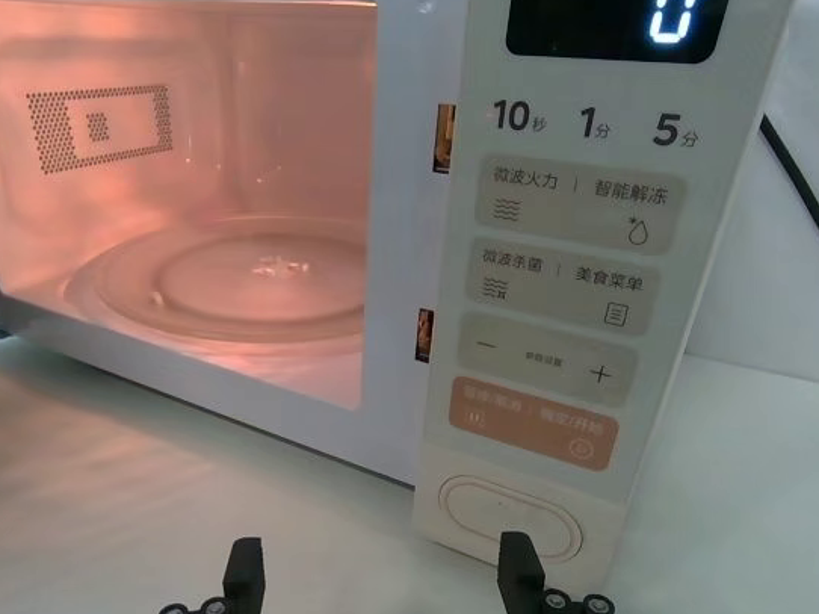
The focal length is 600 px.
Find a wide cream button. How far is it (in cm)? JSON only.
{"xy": [519, 513], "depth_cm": 23.7}
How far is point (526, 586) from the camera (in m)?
0.157
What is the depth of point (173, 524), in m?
0.289
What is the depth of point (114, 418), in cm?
36.5
